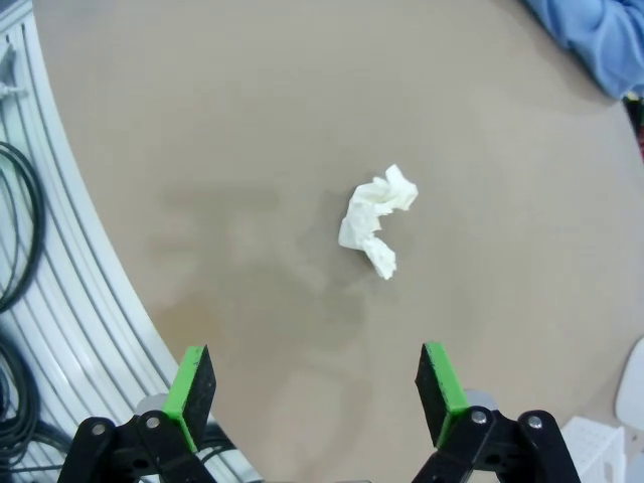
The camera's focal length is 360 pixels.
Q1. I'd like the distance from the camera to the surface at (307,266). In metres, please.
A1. 0.262 m

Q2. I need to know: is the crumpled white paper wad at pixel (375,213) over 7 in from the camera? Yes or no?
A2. yes

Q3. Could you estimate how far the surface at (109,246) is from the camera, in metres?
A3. 0.354 m

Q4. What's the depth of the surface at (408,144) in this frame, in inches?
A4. 10.9 in

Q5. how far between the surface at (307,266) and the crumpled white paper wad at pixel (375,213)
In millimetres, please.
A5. 64 mm

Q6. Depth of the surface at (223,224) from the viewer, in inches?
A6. 9.8 in

